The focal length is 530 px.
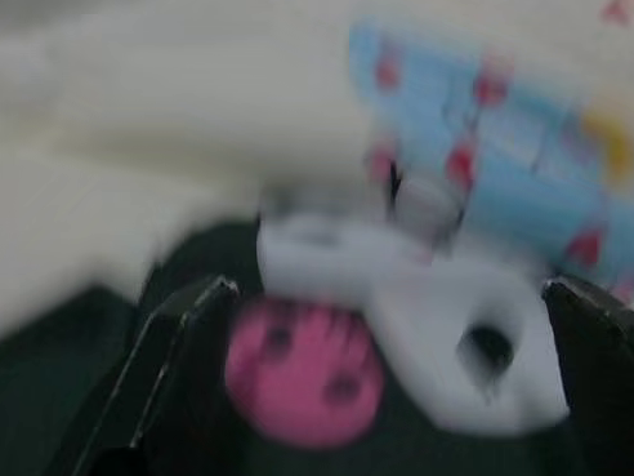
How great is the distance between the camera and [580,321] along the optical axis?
90 millimetres

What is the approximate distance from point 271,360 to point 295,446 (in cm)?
2.4

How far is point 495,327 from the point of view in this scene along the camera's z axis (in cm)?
16.0

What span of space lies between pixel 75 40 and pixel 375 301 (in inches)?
5.77

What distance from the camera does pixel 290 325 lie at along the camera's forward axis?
0.495 feet

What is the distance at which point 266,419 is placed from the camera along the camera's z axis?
0.446 feet

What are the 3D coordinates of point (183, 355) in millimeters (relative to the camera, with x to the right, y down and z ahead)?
(-20, 17, 79)

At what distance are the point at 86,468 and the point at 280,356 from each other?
0.084 metres

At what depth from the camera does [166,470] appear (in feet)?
0.236

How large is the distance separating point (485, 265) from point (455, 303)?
0.020 m

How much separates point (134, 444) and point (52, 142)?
15.5cm

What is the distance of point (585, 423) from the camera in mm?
84

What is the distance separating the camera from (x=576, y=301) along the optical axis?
0.302 ft

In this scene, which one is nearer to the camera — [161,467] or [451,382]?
[161,467]

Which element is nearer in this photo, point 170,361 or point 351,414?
point 170,361

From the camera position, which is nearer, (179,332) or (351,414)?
(179,332)

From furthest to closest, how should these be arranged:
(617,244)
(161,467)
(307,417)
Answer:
1. (617,244)
2. (307,417)
3. (161,467)

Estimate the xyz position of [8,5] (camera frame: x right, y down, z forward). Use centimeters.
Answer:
(-11.1, -8.4, 19.6)

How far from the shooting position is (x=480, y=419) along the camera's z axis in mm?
142

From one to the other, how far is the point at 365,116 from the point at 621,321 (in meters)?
0.138

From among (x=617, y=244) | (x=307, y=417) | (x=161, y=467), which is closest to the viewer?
(x=161, y=467)

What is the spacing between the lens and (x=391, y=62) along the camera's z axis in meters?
0.212

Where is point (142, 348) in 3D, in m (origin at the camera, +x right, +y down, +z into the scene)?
(-0.026, 0.016, 0.080)
